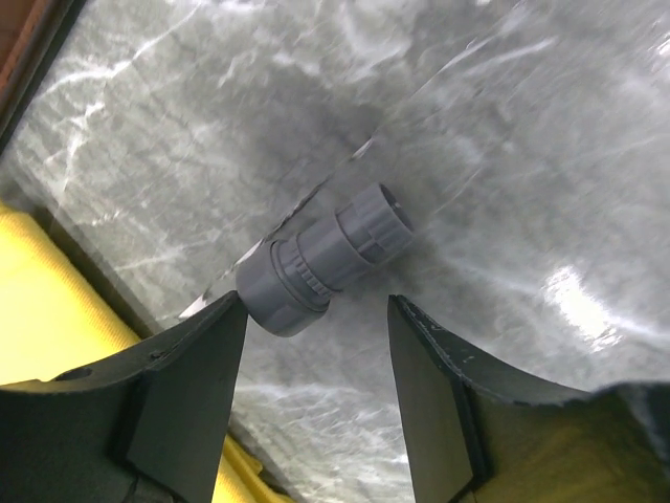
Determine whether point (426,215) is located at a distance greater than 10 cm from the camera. Yes
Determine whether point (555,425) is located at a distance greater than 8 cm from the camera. No
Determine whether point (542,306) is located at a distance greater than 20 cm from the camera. No
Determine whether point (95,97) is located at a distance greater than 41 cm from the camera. No
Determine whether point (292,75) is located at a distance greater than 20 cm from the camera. No
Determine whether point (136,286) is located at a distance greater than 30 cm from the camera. No
